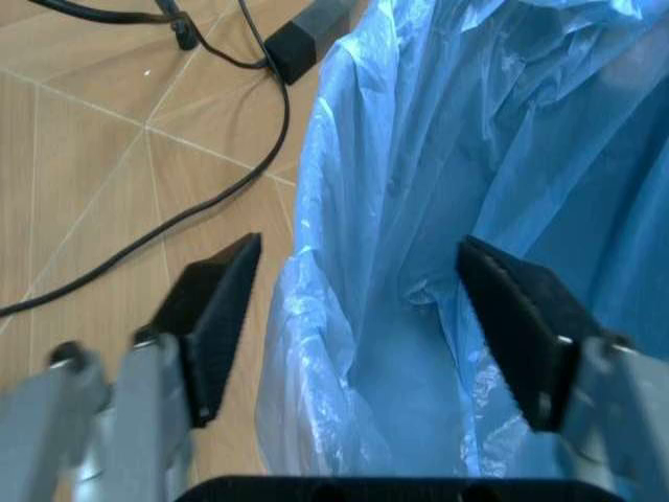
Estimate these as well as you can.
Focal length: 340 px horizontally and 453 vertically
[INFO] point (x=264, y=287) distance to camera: 0.350 metres
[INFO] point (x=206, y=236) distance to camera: 0.370 metres
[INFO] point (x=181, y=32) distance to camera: 0.486 metres
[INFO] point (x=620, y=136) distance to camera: 0.179 metres
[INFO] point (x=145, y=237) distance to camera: 0.368 metres
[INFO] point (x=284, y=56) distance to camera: 0.446 metres
